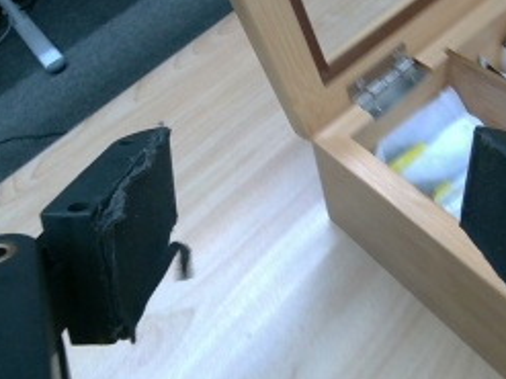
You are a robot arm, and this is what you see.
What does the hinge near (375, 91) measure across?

0.7 inches

